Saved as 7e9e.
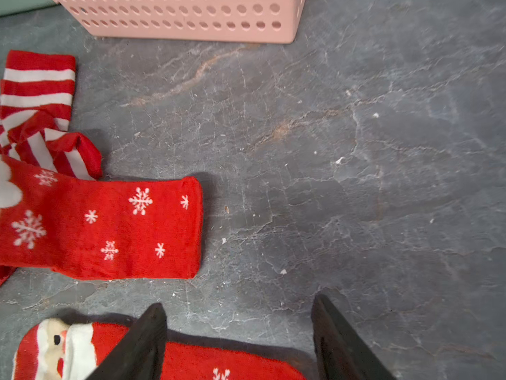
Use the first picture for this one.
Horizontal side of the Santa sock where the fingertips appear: right
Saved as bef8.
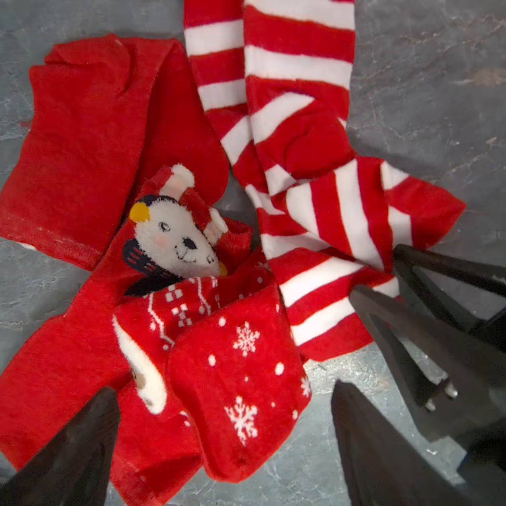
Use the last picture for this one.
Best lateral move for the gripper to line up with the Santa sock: left.
